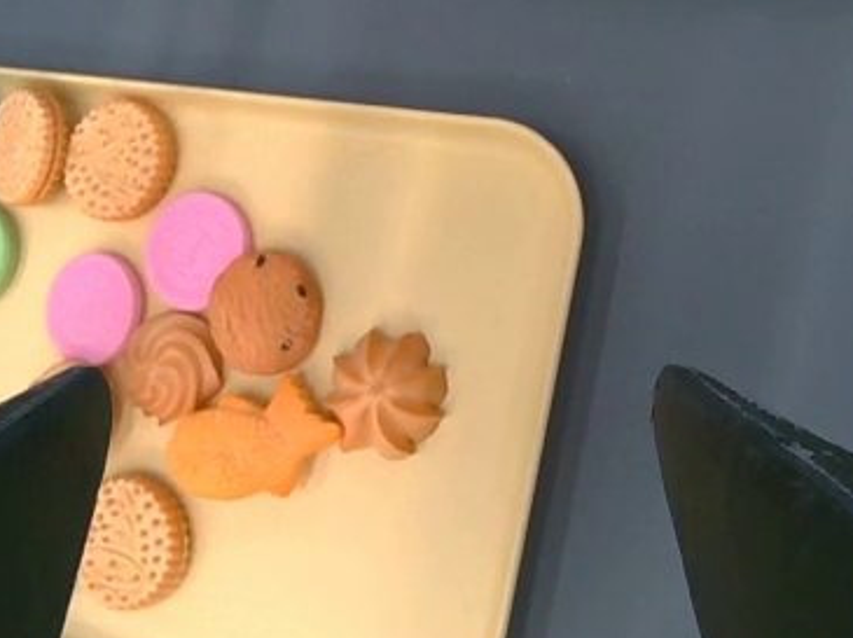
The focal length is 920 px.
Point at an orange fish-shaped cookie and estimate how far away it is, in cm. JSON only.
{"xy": [232, 452], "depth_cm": 31.5}
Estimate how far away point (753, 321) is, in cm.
27.1
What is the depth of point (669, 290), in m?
0.281
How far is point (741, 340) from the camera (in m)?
0.271
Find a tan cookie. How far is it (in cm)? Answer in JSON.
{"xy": [125, 148], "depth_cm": 35.0}
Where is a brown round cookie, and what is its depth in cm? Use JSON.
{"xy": [265, 314], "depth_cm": 31.9}
